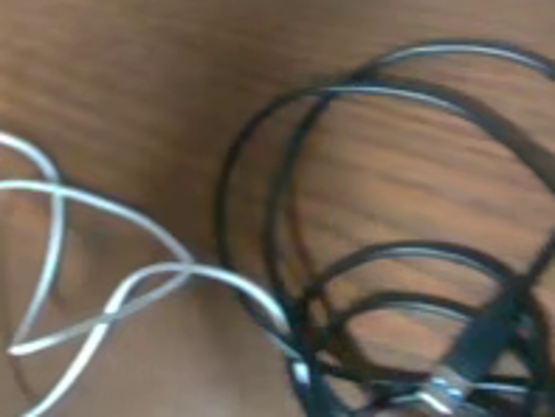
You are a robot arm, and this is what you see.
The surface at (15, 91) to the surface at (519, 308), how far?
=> 9.7 in
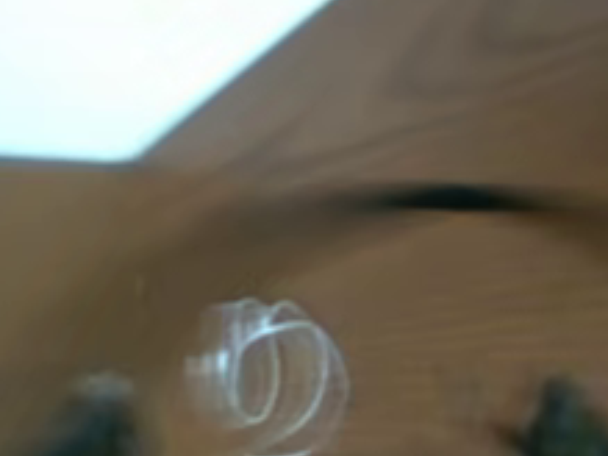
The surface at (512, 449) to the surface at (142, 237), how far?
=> 23.4 in
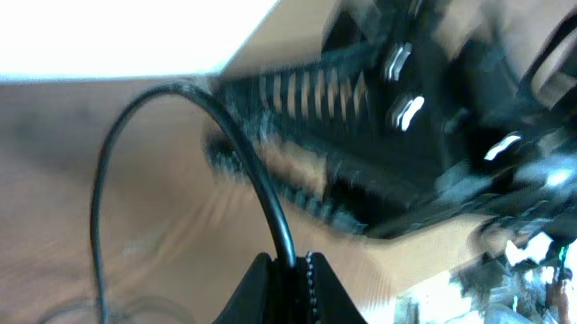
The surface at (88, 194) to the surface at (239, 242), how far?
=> 10.3 in
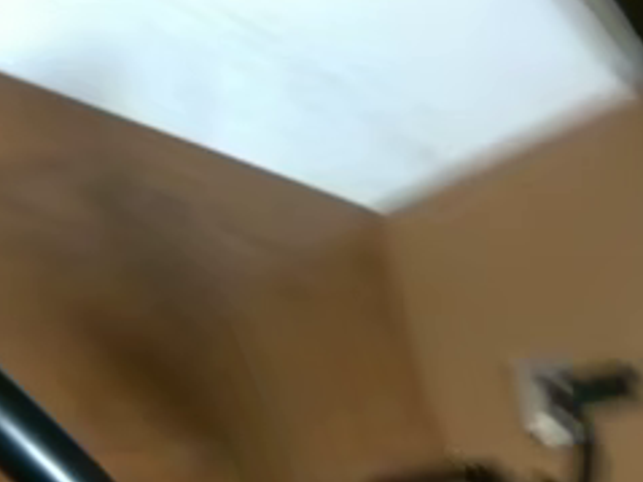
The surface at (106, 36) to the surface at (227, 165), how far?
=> 10.8 in
